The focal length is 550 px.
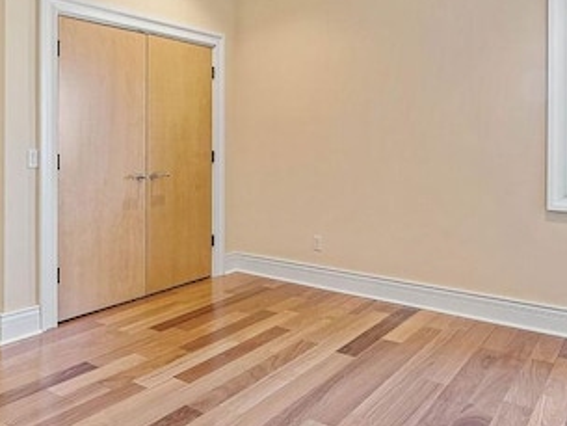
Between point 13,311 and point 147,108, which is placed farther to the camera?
point 147,108

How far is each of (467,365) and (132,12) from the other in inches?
123

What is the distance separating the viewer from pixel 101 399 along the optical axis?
2632mm

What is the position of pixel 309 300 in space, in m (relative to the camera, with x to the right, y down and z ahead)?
(0.18, 0.63, 4.25)

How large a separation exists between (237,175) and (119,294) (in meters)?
1.51

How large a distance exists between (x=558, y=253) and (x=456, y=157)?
86 cm

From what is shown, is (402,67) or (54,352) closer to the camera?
(54,352)

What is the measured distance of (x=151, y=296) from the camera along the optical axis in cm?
425

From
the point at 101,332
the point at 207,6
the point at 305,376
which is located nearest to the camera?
the point at 305,376

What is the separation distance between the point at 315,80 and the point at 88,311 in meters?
2.44

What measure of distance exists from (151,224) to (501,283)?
8.21ft

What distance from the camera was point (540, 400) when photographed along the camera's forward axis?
2751 millimetres

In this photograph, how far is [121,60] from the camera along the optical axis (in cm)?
380

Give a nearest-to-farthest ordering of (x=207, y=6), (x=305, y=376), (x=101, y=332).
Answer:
(x=305, y=376) < (x=101, y=332) < (x=207, y=6)

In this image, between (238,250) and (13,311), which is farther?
(238,250)

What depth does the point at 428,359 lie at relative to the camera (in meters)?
3.20

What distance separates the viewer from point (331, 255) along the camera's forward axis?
4524 mm

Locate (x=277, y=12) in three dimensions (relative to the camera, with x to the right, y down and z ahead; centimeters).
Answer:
(-5, -172, 454)

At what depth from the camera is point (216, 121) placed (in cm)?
471

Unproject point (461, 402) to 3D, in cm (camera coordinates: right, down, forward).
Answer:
(81, 85, 271)

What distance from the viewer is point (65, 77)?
136 inches

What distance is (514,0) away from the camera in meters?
3.49

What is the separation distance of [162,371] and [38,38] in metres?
2.11
